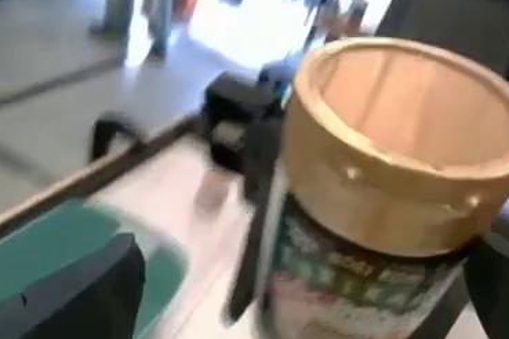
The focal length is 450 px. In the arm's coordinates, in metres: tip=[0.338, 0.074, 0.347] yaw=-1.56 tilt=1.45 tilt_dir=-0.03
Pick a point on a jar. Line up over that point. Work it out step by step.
Jar: at (404, 189)
Where the gripper would land: (304, 256)
Offset right in the image ≈ 0.010 m
Offset up in the image ≈ -0.011 m (measured in the arm's xy plane; from this camera angle, the point appears above the landing spot)
Image right, in the arm's axes = (cos(yaw), sin(yaw)) = (cos(-1.56), sin(-1.56)) = (0.011, -1.000)
Image up, in the arm's axes = (-sin(yaw), cos(yaw)) = (1.000, 0.011)
Move = offset right × image right + offset up × image up = 0.010 × (0.011, -1.000) + (-0.011) × (1.000, 0.011) = (-0.011, -0.010) m
New position = tip + move = (0.338, 0.074) + (-0.011, -0.010) = (0.327, 0.064) m
Length of the move = √((-0.011)² + (-0.010)²) = 0.015 m
Already lined up (within 0.02 m)? 0.015 < 0.02, so yes
